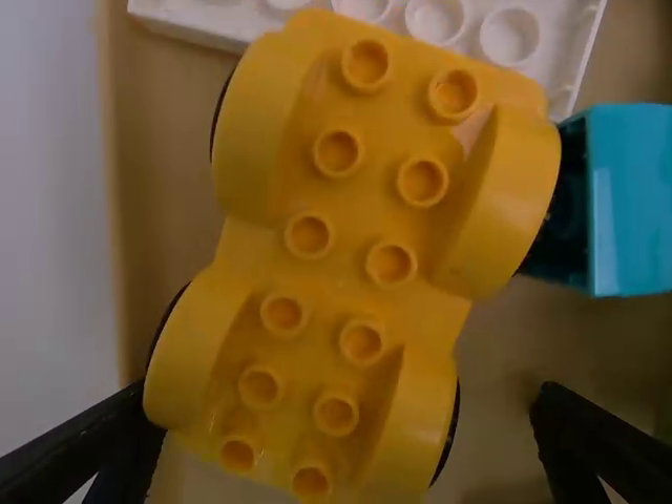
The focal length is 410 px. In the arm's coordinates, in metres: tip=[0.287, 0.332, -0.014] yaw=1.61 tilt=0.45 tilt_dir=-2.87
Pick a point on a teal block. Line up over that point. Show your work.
Teal block: pixel (631, 200)
Going straight down, the gripper lands at: (347, 404)
Offset right in the image: about 0.052 m
Offset up in the image: about 0.044 m
Image right, in the arm's axes = (cos(yaw), sin(yaw)) = (cos(1.61), sin(1.61)) = (-0.039, 0.999)
Image up, in the arm's axes = (-sin(yaw), cos(yaw)) = (-0.999, -0.039)
Move = offset right * image right + offset up * image up = 0.052 * (-0.039, 0.999) + 0.044 * (-0.999, -0.039) = (-0.046, 0.050) m
Goal = tip + move = (0.287, 0.332) + (-0.046, 0.050) = (0.241, 0.382) m
Length of the move = sqrt((-0.046)^2 + 0.050^2) = 0.068 m
Lined up before the move (within 0.02 m)? 0.068 >= 0.02, so no
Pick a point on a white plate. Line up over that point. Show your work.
White plate: pixel (432, 23)
Going straight down, the gripper lands at: (347, 404)
Offset right in the image: about 0.020 m
Offset up in the image: about 0.084 m
Image right, in the arm's axes = (cos(yaw), sin(yaw)) = (cos(1.61), sin(1.61)) = (-0.039, 0.999)
Image up, in the arm's axes = (-sin(yaw), cos(yaw)) = (-0.999, -0.039)
Move = offset right * image right + offset up * image up = 0.020 * (-0.039, 0.999) + 0.084 * (-0.999, -0.039) = (-0.085, 0.017) m
Goal = tip + move = (0.287, 0.332) + (-0.085, 0.017) = (0.202, 0.349) m
Length of the move = sqrt((-0.085)^2 + 0.017^2) = 0.087 m
Lined up before the move (within 0.02 m)? 0.087 >= 0.02, so no
